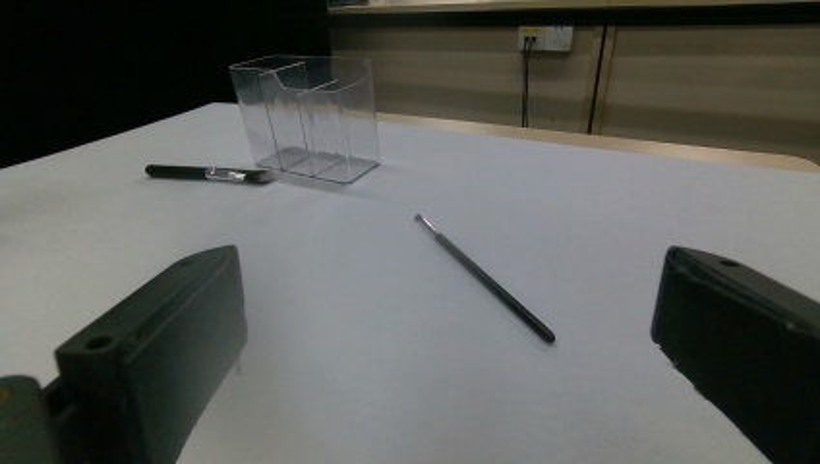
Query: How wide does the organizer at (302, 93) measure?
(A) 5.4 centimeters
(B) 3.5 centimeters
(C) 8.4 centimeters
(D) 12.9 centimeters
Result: D
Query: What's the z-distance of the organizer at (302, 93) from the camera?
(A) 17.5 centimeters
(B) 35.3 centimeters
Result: B
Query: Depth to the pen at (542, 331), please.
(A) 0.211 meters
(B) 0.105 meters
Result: A
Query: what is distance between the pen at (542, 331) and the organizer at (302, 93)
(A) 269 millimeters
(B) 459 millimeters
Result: A
